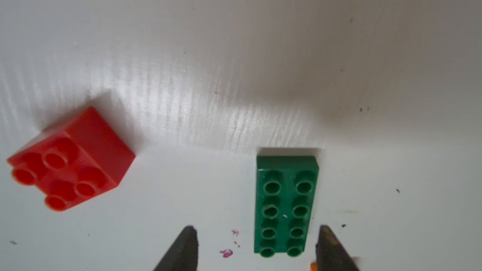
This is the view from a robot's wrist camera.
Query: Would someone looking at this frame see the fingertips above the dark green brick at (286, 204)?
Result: No
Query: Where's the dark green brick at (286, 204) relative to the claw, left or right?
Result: Right
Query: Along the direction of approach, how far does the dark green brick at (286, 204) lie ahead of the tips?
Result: About 3.1 cm
